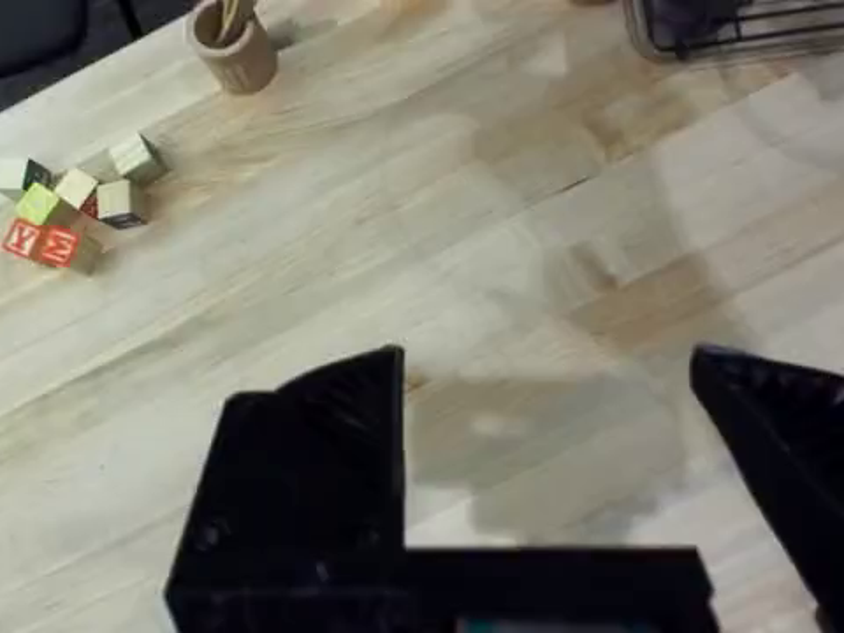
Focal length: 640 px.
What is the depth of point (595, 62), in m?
0.534
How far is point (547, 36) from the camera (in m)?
0.544
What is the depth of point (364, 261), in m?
0.527
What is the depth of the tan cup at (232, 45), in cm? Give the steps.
Physical size ≈ 5.6 cm
Opposite edges: (202, 59), (264, 31)
Size in pixels = √((264 - 202)² + (59 - 31)²) = 68 px
Distance from the camera = focal length × physical size / size in pixels = 640 × 5.6 / 68 = 52.7 cm
